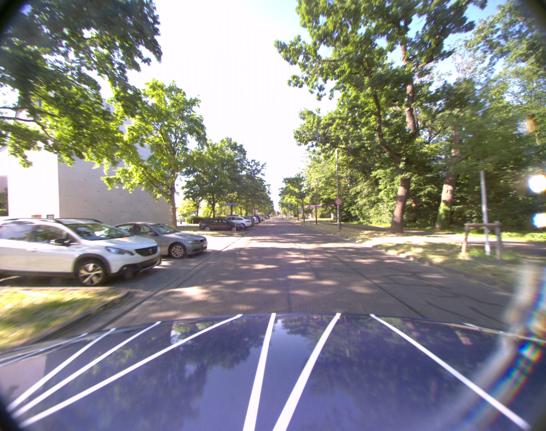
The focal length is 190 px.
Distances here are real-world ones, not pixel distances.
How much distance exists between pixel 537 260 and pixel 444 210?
32.6 feet

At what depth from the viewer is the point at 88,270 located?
425 cm

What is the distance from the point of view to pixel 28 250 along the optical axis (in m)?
4.33

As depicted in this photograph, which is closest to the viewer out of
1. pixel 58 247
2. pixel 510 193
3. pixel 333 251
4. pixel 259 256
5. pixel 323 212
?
pixel 58 247

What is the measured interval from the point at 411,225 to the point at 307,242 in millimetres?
12446

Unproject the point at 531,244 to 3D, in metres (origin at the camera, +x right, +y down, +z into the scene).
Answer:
(11.42, 1.19, 8.50)

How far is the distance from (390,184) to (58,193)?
3194 cm

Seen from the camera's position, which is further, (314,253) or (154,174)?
(154,174)

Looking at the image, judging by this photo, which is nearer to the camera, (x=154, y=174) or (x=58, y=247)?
(x=58, y=247)

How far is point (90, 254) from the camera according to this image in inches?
170

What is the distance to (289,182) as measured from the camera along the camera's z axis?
4327cm

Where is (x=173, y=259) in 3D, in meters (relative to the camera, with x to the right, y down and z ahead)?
(-3.79, 1.58, 7.19)

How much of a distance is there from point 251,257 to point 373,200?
2052 cm

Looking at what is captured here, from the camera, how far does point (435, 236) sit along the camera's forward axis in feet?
40.5

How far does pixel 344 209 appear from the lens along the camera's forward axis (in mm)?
33713

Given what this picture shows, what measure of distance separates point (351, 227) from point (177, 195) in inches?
746

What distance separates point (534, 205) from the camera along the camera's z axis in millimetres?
11015

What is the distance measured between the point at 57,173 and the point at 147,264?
23.1 meters

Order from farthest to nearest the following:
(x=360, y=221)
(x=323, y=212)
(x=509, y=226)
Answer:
(x=323, y=212), (x=360, y=221), (x=509, y=226)

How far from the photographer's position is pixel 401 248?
8.61 metres

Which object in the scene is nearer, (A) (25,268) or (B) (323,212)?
(A) (25,268)

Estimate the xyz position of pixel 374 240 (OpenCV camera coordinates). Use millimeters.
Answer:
(5790, 1319, 11091)

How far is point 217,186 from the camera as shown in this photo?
24.2 metres
